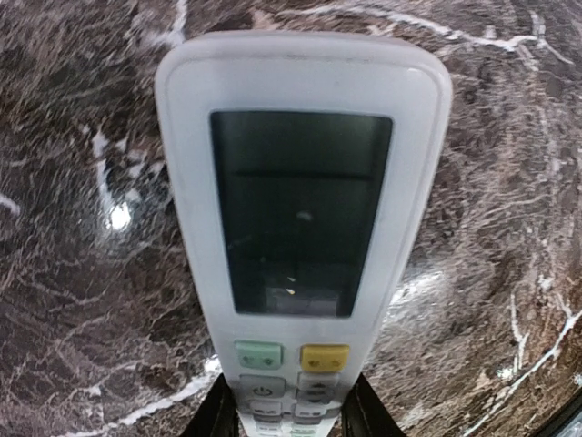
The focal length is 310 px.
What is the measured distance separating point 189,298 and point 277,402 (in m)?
0.067

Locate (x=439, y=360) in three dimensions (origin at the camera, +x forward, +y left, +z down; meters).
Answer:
(0.151, -0.090, 0.081)

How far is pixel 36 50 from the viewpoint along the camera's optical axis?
11.0 cm

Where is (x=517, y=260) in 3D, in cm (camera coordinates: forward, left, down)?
(15.2, -14.3, 2.5)

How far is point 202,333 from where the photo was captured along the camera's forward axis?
0.134 meters

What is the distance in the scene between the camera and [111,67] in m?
0.117

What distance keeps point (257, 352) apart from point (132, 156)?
0.101 meters

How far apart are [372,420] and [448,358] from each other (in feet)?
0.388

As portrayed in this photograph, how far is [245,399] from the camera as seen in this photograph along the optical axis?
81 mm

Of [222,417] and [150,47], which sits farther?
[150,47]

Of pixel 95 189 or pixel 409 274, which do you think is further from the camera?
pixel 409 274

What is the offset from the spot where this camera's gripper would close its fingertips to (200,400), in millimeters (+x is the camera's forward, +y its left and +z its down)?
(45, 45, 38)

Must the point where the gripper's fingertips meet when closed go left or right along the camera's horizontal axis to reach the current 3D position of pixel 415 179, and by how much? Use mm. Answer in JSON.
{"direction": "right", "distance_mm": 17}

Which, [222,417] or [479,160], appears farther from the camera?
[479,160]

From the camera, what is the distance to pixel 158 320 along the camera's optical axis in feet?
0.430

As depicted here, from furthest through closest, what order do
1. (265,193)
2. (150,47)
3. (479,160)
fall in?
(479,160) > (150,47) > (265,193)

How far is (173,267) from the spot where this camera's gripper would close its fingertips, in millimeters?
71

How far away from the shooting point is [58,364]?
0.126 m

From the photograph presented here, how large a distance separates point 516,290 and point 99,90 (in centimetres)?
25.5

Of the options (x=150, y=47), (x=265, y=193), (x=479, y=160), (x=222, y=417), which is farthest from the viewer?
(x=479, y=160)

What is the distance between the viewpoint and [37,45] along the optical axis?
109 millimetres

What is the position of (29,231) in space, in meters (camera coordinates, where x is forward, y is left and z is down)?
(0.119, 0.126, 0.006)

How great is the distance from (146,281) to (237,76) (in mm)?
116

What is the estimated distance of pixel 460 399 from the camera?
0.518ft

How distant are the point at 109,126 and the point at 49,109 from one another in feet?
0.124

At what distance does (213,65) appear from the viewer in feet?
0.121

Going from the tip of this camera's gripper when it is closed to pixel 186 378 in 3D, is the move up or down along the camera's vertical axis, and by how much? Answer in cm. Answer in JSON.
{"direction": "down", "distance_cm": 2.4}
